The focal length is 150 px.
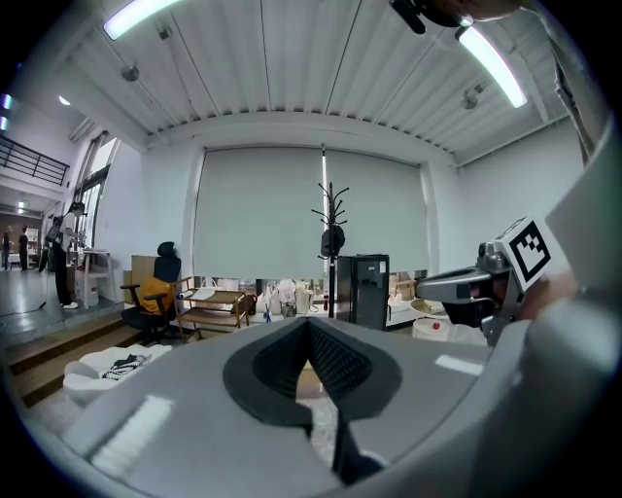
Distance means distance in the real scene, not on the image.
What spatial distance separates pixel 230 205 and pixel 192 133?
130.1 cm

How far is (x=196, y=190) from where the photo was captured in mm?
1723

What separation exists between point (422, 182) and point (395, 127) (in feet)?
3.513

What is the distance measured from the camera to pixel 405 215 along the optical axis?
207.2 centimetres

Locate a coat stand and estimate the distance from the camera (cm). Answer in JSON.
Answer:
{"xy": [331, 239], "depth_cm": 134.9}

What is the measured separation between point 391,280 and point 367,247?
702 mm

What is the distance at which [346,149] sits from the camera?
199.3 cm

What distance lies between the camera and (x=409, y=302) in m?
1.843

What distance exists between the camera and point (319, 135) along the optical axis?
1795 millimetres

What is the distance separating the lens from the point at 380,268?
1.313 meters

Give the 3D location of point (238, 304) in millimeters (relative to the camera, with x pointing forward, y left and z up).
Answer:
(1535, 810, -679)

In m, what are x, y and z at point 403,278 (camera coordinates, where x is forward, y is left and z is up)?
(2.163, -1.576, -0.540)

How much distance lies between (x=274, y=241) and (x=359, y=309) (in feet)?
4.105

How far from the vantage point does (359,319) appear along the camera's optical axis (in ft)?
4.174

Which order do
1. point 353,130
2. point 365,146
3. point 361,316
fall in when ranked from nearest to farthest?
1. point 361,316
2. point 353,130
3. point 365,146

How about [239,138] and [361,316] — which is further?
[239,138]

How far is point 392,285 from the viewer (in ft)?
6.552

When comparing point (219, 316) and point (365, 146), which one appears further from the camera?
point (365, 146)
